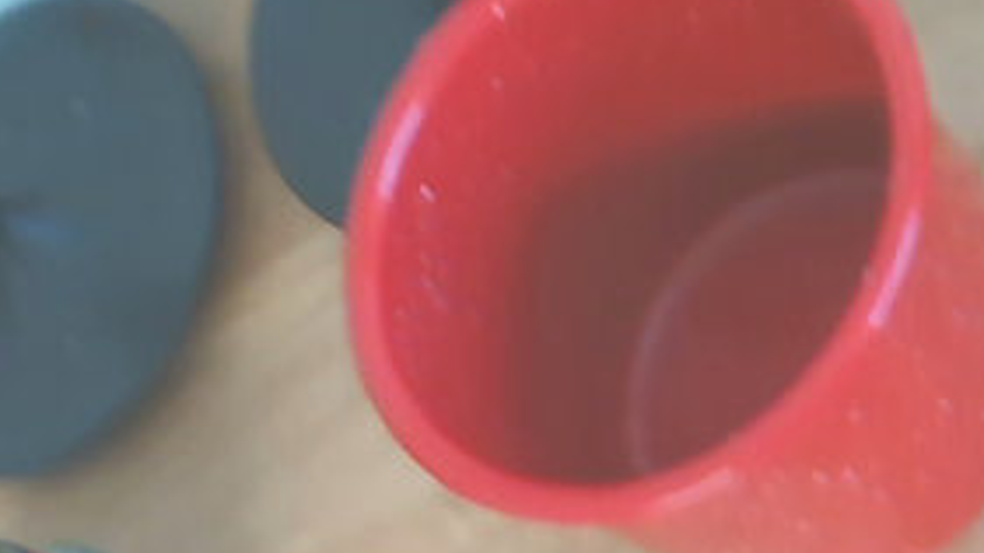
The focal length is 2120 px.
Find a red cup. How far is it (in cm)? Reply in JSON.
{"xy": [695, 295], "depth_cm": 35.5}
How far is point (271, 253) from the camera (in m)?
0.414
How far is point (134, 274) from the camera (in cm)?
42.7
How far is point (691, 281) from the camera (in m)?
0.356
